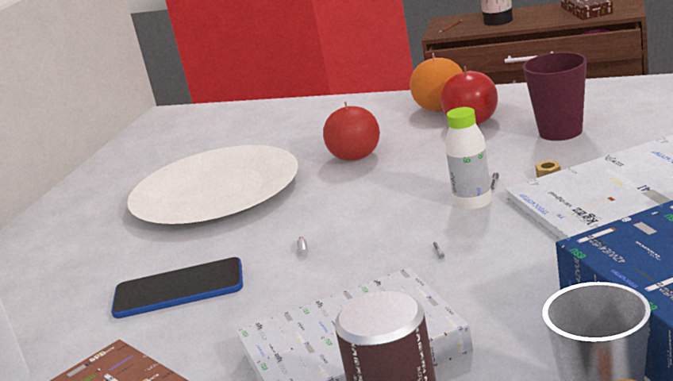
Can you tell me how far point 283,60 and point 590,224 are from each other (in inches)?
41.79

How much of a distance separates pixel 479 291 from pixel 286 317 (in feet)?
0.616

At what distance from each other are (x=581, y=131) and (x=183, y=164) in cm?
53.6

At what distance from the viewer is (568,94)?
1.158 m

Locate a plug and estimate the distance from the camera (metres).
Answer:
[302,245], 1.045 metres

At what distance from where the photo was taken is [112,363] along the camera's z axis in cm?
89.7

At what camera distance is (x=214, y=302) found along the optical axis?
991 mm

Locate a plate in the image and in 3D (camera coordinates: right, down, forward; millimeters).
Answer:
[213, 184], at (-164, -8, 1262)

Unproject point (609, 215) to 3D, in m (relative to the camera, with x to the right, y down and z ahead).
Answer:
(0.281, 0.026, 0.976)

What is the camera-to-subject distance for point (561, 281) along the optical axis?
832 millimetres

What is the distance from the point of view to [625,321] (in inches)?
28.06

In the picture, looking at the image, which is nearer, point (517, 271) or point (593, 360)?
point (593, 360)

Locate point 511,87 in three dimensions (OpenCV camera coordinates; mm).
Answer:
(256, -150, 1390)

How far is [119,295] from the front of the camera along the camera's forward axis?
1.025 meters

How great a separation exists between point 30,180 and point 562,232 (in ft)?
2.463

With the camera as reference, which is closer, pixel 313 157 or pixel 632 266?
pixel 632 266

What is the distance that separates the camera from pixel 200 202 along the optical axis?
3.991ft

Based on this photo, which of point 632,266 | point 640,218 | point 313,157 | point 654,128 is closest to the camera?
point 632,266

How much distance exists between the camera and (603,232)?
81.8cm
